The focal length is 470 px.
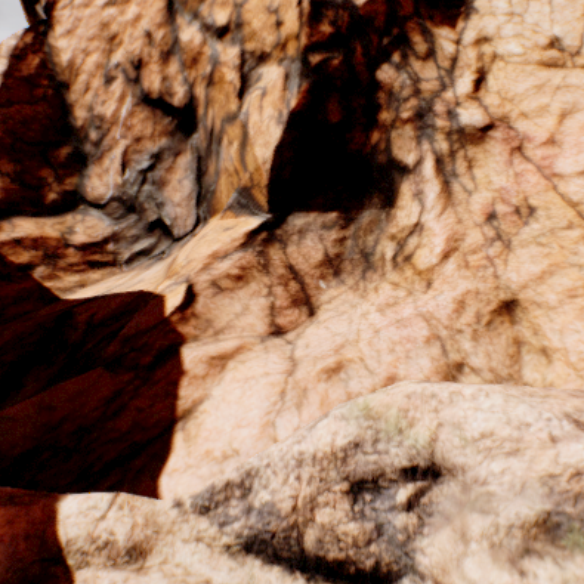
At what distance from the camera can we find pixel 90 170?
1588cm

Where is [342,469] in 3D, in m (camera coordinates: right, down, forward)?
(0.51, 1.68, 4.54)

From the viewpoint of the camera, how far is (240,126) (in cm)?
1168

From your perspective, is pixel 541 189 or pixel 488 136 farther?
pixel 488 136

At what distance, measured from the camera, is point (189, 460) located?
659 centimetres

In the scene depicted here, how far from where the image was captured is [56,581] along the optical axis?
15.0ft

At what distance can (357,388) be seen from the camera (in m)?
7.21

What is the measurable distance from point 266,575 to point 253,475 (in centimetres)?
89

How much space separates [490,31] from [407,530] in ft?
38.7

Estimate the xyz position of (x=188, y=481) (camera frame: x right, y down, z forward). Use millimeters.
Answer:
(-1244, 2375, 6321)

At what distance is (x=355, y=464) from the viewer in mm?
4508

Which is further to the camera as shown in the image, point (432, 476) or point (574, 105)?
point (574, 105)

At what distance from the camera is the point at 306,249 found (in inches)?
415

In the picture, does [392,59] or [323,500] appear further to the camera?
[392,59]

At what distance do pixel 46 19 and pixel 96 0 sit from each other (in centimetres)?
204

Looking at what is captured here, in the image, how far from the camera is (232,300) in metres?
9.17

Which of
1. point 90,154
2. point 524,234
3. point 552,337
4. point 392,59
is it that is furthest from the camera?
point 90,154

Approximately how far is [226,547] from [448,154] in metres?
8.52

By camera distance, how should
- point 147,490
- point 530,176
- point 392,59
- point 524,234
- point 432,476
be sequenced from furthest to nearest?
point 392,59, point 530,176, point 524,234, point 147,490, point 432,476

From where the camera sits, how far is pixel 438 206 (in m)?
9.80

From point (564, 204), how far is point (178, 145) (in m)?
10.4

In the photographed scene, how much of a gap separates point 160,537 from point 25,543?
3.63 ft

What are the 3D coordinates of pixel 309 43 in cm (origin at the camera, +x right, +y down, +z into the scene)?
(45, -566, 1063)
